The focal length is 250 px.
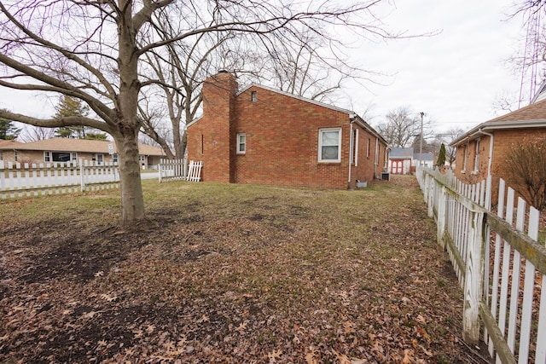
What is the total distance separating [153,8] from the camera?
14.9ft

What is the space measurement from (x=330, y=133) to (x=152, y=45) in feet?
27.3

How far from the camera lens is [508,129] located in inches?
331

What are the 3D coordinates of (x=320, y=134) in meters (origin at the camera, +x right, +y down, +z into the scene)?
(2.14, -2.16, 11.44)

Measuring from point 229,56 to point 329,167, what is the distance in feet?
22.9

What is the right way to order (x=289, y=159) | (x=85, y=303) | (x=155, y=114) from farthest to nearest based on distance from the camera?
(x=155, y=114)
(x=289, y=159)
(x=85, y=303)

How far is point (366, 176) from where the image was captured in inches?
584

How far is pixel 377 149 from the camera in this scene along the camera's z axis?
735 inches

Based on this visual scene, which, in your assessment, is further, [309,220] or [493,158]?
[493,158]

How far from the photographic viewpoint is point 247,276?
3141mm

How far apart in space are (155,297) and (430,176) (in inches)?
280

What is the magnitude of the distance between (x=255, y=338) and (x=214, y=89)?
39.3 ft

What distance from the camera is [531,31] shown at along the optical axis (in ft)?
15.8

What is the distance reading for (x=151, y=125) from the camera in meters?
19.7

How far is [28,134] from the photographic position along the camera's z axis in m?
46.3

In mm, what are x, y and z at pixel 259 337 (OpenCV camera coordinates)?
(-111, 1305, 2123)

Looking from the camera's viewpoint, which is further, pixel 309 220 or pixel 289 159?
pixel 289 159

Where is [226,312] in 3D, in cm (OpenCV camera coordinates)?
(-45, 127, 246)

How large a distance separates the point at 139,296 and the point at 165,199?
6026 millimetres

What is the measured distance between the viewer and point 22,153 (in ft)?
91.9

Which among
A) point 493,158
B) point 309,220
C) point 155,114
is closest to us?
point 309,220

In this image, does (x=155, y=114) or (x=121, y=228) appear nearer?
(x=121, y=228)

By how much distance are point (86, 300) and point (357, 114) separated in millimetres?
10686
